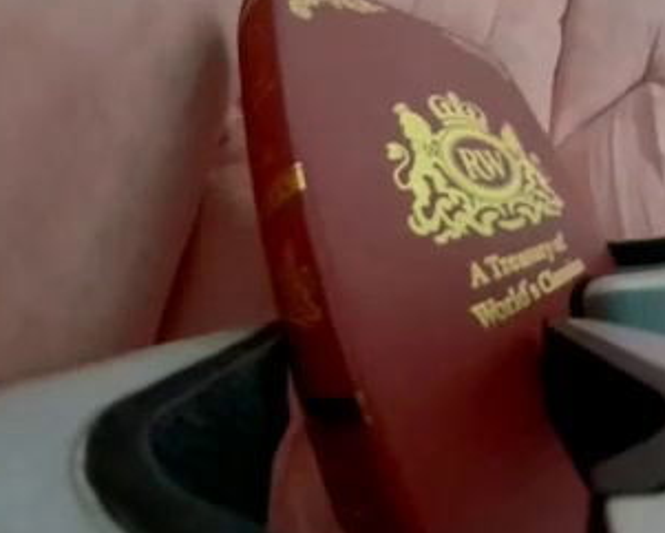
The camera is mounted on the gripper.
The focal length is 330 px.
The depth of the surface at (604, 208) is 0.292 m.
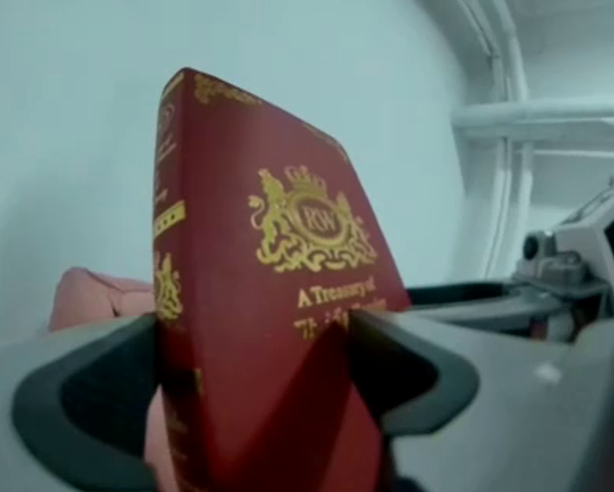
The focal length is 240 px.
The depth of the surface at (253, 32) is 0.666 m.
